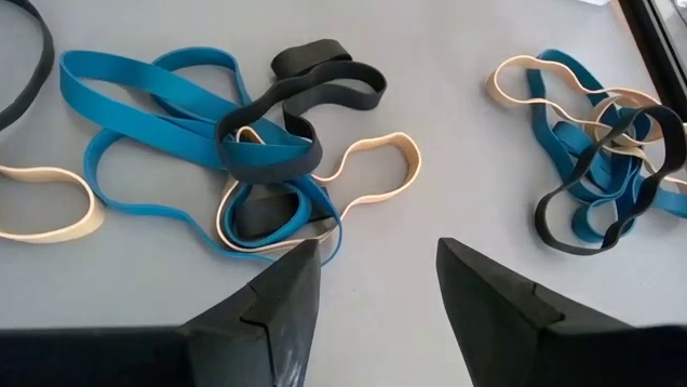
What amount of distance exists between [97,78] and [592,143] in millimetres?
355

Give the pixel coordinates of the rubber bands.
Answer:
[268,151]

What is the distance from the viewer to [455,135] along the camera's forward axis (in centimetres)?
26.9

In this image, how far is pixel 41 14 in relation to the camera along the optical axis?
0.710 feet

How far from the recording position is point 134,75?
207mm

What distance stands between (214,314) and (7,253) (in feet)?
0.587

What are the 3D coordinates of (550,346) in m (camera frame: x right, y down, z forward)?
(0.033, 0.025, 0.055)

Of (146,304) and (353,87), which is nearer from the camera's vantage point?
(146,304)

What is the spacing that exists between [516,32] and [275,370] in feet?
1.210

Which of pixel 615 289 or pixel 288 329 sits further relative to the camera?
pixel 615 289

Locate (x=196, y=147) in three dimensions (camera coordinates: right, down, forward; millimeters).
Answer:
(-86, -27, 206)

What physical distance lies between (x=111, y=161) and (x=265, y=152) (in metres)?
0.090

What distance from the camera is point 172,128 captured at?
20.0cm

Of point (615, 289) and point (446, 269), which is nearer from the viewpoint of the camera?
point (446, 269)

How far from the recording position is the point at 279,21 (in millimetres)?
262

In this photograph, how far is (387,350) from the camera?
20.3 centimetres

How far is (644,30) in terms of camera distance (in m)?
0.375

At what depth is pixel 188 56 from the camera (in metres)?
0.226
